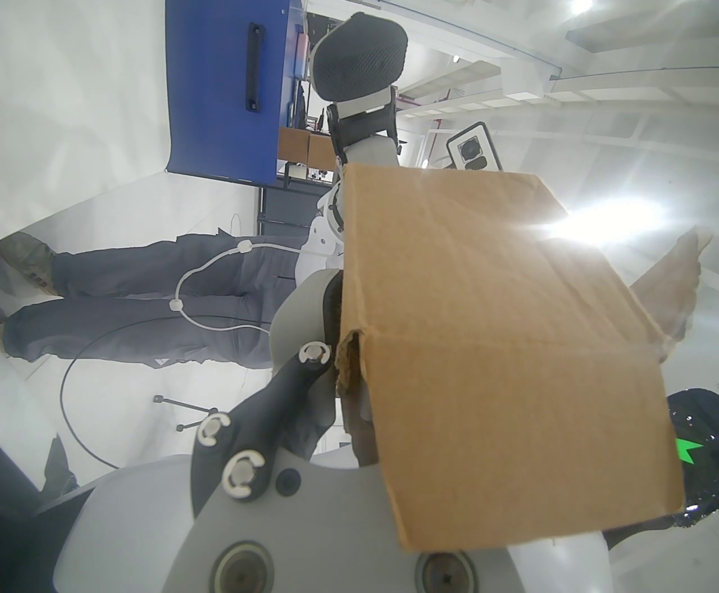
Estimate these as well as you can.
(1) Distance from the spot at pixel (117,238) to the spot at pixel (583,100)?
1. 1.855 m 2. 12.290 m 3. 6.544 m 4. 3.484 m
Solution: 3.
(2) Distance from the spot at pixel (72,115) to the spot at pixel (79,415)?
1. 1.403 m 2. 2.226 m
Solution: 1.
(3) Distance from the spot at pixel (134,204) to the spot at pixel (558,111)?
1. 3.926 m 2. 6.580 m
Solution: 2.
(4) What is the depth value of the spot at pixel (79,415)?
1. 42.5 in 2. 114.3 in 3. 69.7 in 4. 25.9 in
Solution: 1.
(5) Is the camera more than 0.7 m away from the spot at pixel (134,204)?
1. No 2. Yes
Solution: 2.
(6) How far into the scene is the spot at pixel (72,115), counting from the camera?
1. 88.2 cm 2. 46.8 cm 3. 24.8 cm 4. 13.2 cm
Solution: 3.
